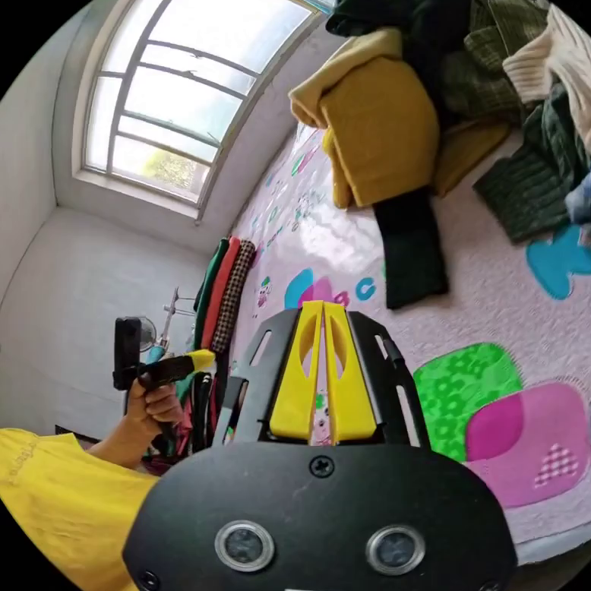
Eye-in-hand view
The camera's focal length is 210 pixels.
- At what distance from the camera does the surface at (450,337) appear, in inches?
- Around 8.6 in
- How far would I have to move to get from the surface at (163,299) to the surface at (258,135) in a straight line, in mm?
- Around 2103 mm
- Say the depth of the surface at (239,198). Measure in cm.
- Around 217.6 cm
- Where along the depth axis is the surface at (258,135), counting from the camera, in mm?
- Around 1614 mm
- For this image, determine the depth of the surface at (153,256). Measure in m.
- Around 2.436 m
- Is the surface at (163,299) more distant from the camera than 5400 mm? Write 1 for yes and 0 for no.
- 0
